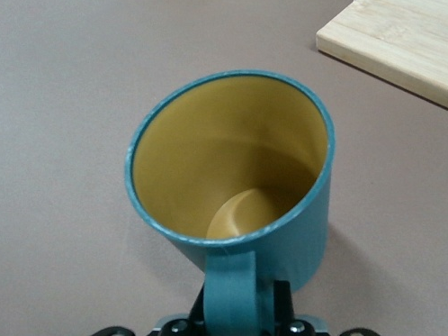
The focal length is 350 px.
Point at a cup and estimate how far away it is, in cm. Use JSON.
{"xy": [229, 159], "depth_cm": 19.2}
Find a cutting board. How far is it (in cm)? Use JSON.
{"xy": [413, 31], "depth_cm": 27.6}
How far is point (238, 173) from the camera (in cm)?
20.2
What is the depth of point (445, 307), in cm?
18.1
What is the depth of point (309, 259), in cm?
16.7
